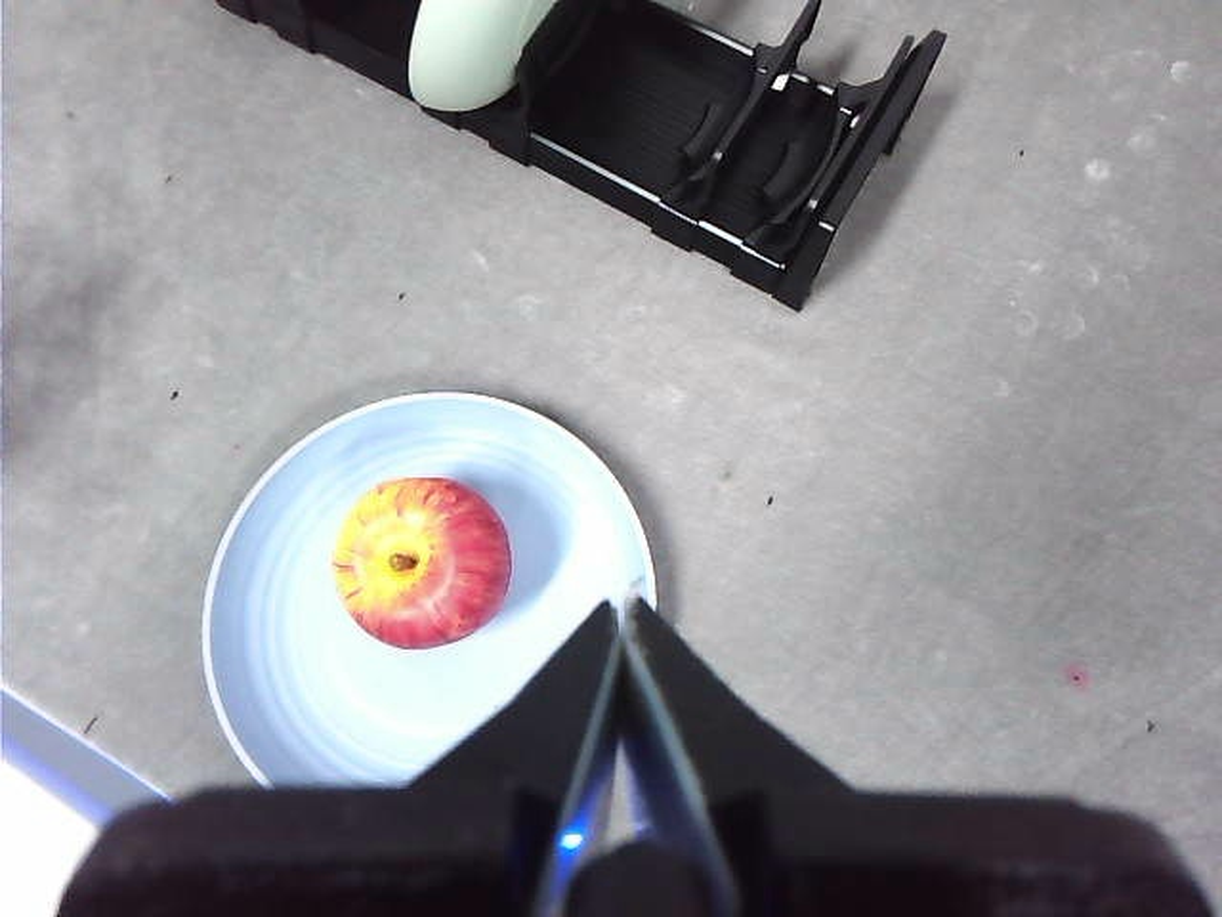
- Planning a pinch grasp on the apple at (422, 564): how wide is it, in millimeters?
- The breadth of the apple at (422, 564) is about 74 millimeters.
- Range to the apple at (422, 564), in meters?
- The distance from the camera to the apple at (422, 564) is 0.353 meters.
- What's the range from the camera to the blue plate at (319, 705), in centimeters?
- In this image, the depth of the blue plate at (319, 705) is roughly 39.0 centimeters.
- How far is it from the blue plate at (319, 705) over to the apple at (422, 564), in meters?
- Measured in 3D, the distance from the blue plate at (319, 705) to the apple at (422, 564) is 0.095 meters.
